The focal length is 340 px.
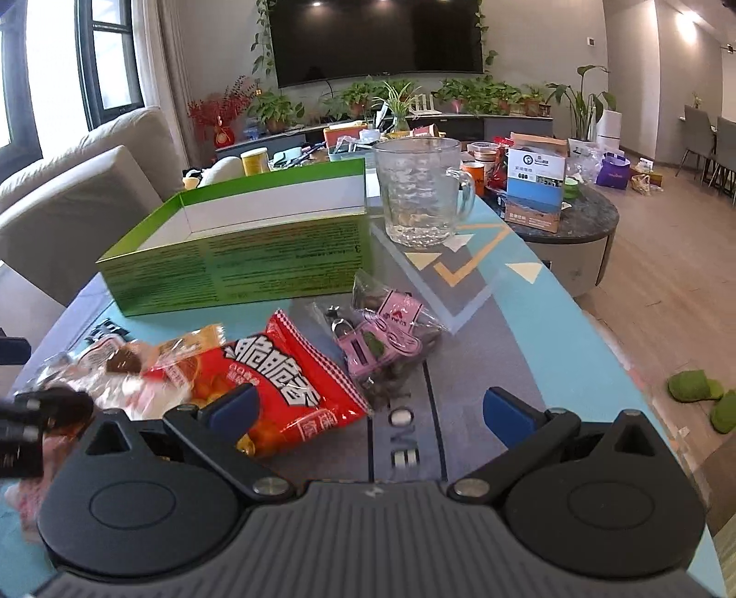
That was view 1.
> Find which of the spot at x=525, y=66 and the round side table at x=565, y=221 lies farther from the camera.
That would be the spot at x=525, y=66.
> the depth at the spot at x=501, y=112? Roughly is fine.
The spot at x=501, y=112 sits about 7 feet away.
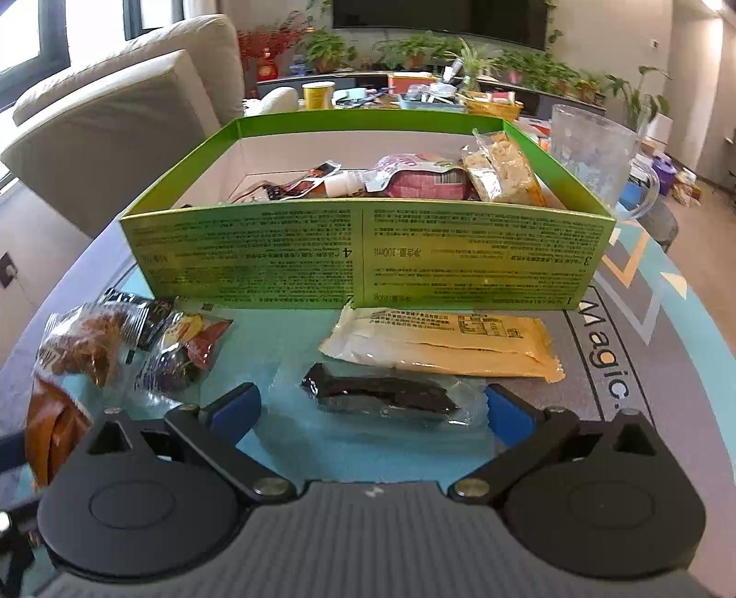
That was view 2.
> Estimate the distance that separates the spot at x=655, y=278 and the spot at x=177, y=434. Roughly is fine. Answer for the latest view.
It's about 1 foot.
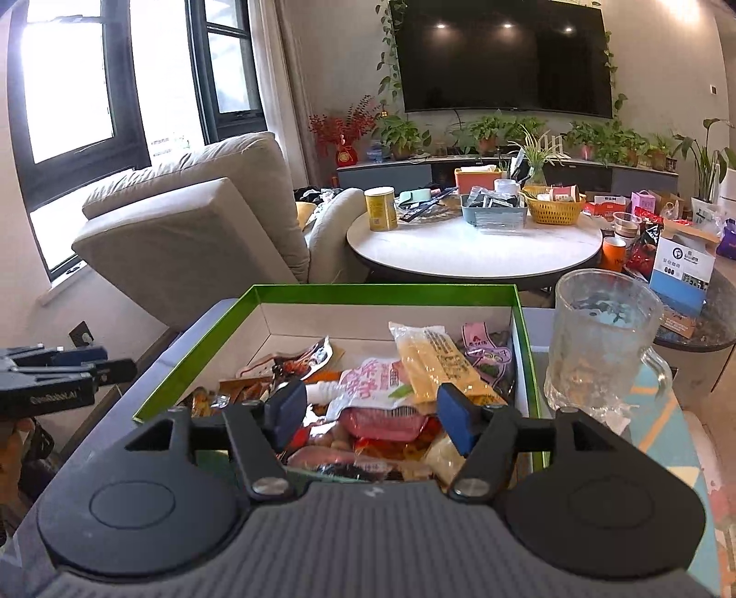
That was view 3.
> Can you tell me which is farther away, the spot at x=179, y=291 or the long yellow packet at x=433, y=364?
That would be the spot at x=179, y=291.
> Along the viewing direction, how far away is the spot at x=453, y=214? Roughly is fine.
Its depth is about 3 feet.
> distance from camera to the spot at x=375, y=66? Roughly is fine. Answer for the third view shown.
The spot at x=375, y=66 sits about 7 feet away.
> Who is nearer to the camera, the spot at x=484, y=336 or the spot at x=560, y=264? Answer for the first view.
the spot at x=484, y=336
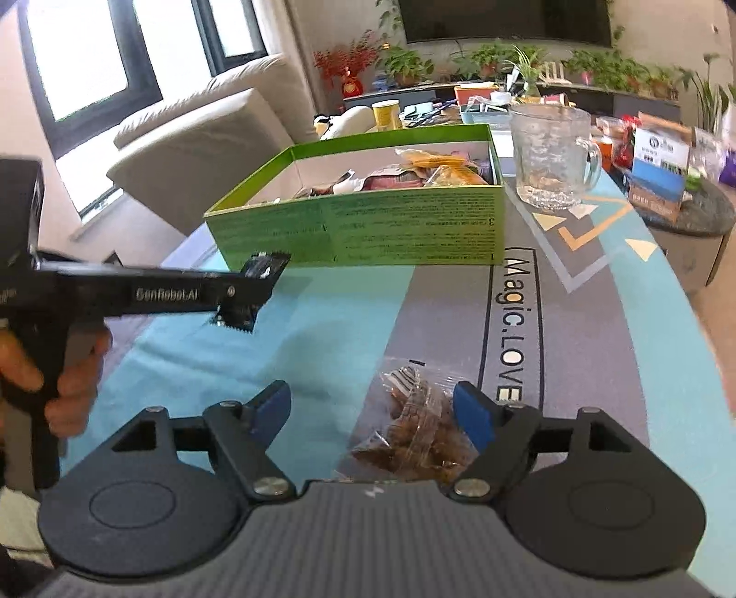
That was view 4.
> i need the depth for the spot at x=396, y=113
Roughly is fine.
About 3 feet from the camera.
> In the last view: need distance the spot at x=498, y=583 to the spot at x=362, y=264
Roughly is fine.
I'd say 1 foot.
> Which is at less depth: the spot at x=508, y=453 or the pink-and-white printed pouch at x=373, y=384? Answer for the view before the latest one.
the spot at x=508, y=453
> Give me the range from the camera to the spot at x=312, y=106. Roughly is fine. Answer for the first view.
About 7 feet from the camera.
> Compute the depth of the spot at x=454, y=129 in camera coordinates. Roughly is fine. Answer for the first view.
Around 7 feet.
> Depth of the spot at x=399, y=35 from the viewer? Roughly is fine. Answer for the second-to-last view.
Roughly 6 feet.
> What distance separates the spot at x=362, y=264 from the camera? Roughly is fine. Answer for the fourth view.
Approximately 1 foot.
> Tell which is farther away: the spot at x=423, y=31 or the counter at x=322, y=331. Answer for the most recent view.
My answer is the spot at x=423, y=31.
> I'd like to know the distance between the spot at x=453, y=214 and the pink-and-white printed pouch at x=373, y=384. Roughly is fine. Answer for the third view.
3 feet or so.
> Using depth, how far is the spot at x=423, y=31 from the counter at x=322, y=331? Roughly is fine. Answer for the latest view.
Just about 8 feet.
